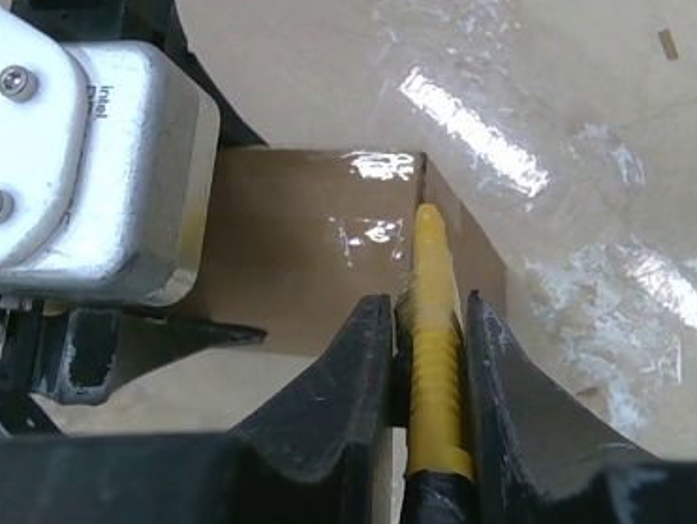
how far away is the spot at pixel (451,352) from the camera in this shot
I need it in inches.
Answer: About 4.8 in from the camera.
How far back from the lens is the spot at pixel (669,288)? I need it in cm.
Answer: It's 37.4 cm away.
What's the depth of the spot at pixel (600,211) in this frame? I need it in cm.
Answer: About 39.0 cm.
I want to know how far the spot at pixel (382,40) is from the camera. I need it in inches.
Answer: Its depth is about 17.5 in.
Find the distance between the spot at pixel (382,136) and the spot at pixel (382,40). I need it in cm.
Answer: My estimate is 6.0 cm.
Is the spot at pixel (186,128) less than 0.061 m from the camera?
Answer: No
